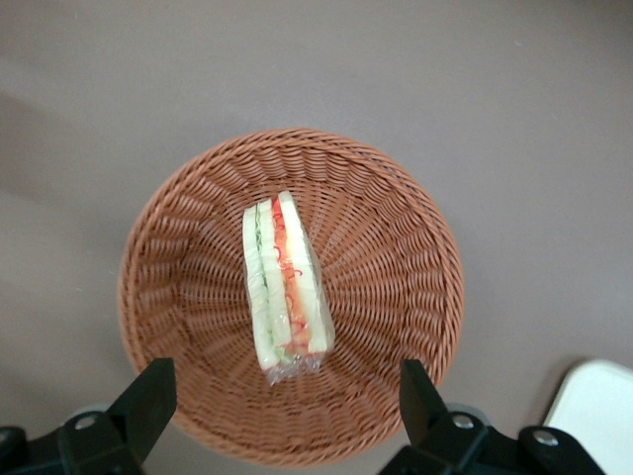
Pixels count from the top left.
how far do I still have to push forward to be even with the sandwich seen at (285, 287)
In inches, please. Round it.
The approach depth from the fingertips to the sandwich seen at (285, 287) is about 4 in.
